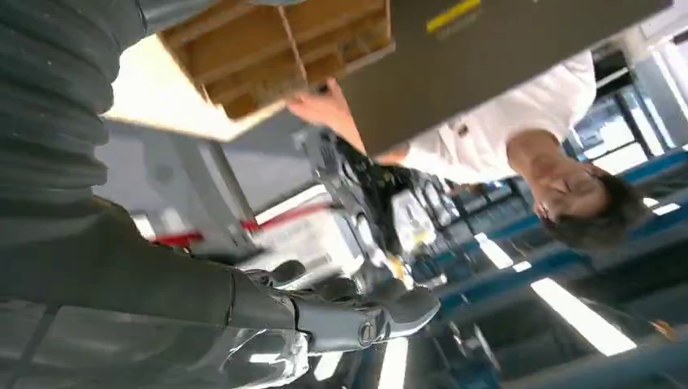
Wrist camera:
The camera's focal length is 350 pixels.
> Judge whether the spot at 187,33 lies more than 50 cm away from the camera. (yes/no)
no
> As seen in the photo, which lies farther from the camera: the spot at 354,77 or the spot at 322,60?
the spot at 354,77
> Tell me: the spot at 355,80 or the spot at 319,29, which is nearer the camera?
the spot at 319,29
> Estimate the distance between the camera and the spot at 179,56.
31 cm
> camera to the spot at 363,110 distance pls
46 cm
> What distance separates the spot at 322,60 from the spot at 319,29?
4 cm
